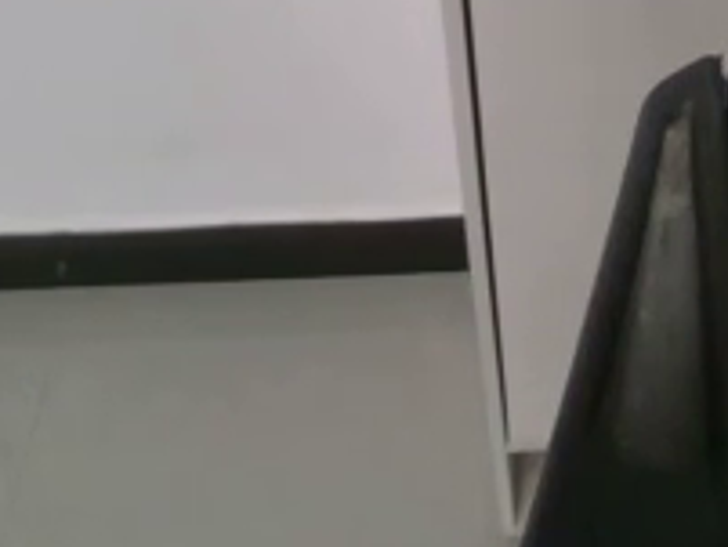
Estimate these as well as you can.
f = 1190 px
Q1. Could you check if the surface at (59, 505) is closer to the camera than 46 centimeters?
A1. no

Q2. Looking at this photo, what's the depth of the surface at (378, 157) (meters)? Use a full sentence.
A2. The surface at (378, 157) sits 0.936 meters from the camera.

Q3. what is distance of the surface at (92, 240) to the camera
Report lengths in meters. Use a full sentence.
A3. The distance from the camera to the surface at (92, 240) is 1.027 meters.

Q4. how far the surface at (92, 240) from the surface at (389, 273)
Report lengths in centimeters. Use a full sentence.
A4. In the real scene, the surface at (92, 240) and the surface at (389, 273) are separated by 23.5 centimeters, point to point.

